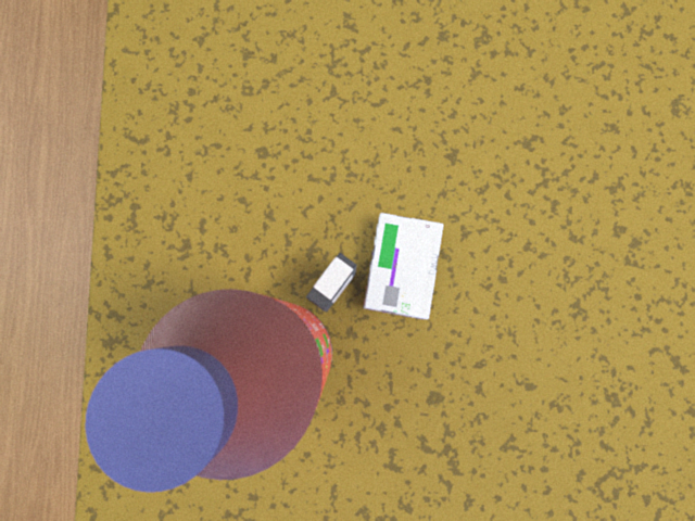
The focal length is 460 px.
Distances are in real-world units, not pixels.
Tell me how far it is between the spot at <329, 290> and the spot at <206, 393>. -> About 147 millimetres
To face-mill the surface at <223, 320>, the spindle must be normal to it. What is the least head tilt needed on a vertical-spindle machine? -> About 64°
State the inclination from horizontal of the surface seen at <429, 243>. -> About 0°
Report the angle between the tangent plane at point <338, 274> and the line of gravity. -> About 89°
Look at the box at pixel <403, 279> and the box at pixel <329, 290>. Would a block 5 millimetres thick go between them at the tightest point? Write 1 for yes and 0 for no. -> 1
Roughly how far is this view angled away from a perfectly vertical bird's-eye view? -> About 7°
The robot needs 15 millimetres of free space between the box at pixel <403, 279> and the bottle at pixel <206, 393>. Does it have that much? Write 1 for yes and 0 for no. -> 1
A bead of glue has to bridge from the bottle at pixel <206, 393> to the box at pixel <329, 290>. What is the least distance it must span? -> About 6 millimetres
